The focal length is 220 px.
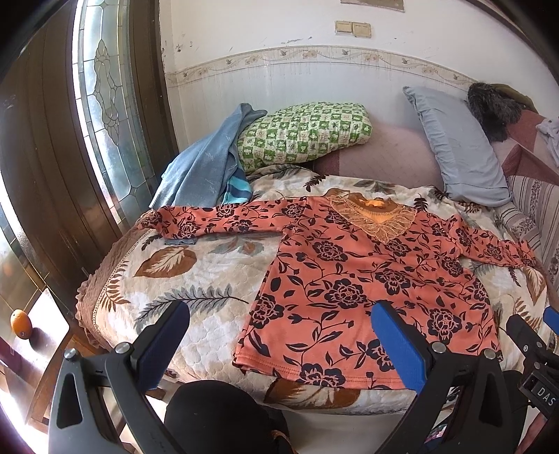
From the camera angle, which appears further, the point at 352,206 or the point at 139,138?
the point at 139,138

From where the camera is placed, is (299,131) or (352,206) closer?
(352,206)

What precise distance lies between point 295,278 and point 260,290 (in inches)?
2.72

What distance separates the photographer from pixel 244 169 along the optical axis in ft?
2.35

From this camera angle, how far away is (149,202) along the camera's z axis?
3.306 ft

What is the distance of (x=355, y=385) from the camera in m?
0.24

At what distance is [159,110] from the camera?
914 mm

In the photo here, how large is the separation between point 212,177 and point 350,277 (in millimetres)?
518

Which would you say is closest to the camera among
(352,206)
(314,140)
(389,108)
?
(352,206)

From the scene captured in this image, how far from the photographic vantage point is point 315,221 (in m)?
0.54

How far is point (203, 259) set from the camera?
1.466 feet

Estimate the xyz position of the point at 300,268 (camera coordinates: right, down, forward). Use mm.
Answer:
(40, 52, 402)

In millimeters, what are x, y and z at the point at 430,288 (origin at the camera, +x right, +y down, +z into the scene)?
(298, 94, 338)

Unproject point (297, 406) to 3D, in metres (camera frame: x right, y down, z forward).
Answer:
(0.029, 0.263, 0.267)

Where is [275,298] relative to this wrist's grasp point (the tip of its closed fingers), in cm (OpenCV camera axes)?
(-0.5, 6.3, 22.8)

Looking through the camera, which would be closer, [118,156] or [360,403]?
[360,403]

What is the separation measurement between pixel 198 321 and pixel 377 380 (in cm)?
30.5

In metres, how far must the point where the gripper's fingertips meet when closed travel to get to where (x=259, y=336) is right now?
0.20

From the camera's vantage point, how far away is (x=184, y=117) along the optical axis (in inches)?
42.62

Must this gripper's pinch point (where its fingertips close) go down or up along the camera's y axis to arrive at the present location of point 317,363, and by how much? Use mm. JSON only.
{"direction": "down", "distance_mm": 142}

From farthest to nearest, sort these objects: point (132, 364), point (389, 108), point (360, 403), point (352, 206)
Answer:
point (389, 108)
point (352, 206)
point (360, 403)
point (132, 364)

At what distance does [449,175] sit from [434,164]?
108 mm

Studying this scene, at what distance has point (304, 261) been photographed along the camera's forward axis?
0.41 meters

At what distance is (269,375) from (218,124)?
4.084 feet

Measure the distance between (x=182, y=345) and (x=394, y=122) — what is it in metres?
1.20

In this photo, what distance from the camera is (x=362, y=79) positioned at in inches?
29.67

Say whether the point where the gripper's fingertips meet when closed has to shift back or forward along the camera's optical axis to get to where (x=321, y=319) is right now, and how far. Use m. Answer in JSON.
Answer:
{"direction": "forward", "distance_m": 0.178}
